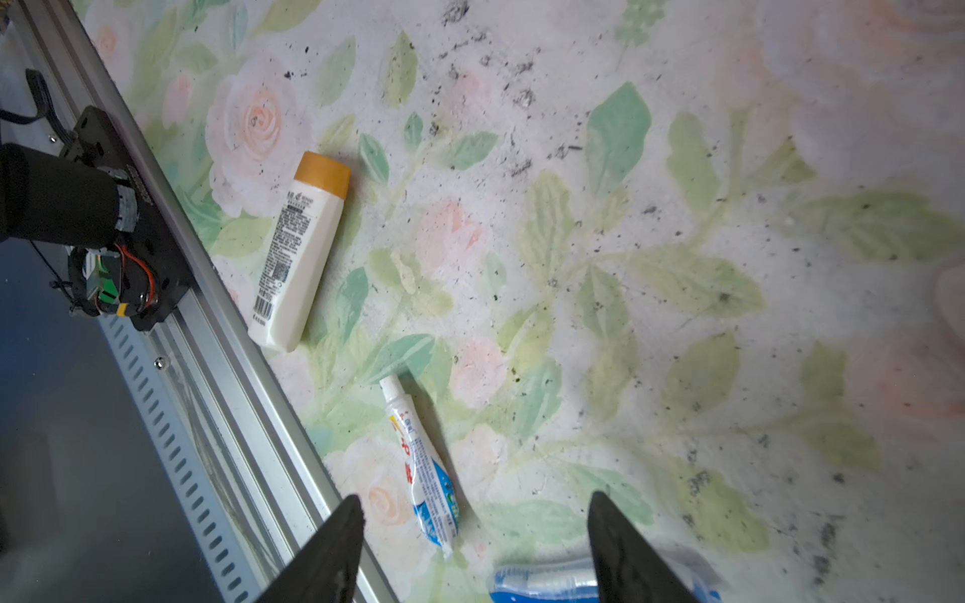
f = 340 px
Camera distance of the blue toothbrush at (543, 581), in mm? about 177 mm
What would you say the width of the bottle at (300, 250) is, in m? about 0.035 m
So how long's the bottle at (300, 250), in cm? about 11.7 cm
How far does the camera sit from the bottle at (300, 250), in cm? about 20.8 cm
